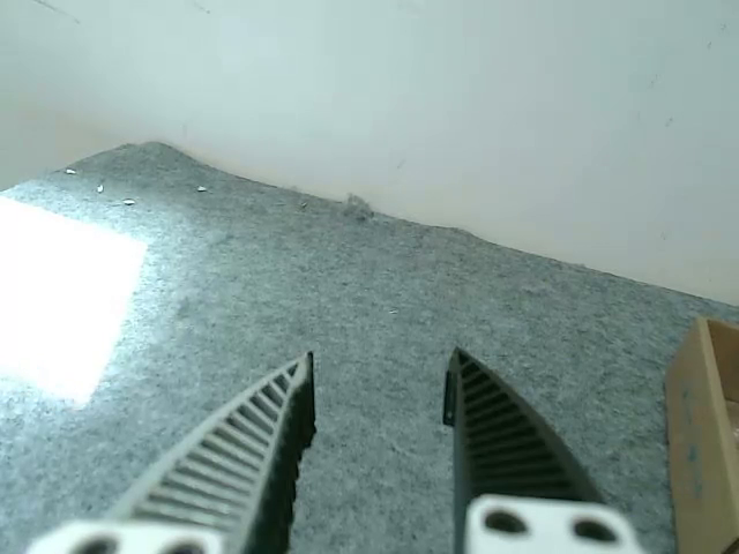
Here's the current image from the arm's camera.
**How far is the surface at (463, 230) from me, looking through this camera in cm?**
~55.8 centimetres

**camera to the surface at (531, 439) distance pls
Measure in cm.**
~9.3 centimetres

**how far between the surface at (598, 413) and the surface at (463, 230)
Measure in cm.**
~24.2 centimetres

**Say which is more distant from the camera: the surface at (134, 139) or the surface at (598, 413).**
The surface at (134, 139)

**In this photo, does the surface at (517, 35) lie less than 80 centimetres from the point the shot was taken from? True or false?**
True

